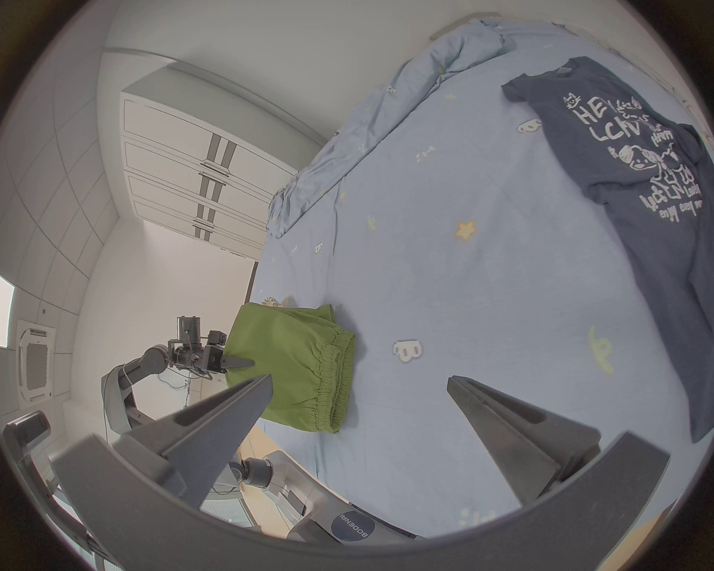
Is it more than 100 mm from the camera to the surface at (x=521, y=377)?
Yes
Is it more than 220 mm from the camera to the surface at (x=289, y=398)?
Yes
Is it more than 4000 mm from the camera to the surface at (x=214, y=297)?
No
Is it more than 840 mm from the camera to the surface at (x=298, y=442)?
No
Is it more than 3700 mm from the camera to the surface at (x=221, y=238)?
No
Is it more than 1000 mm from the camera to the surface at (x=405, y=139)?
No
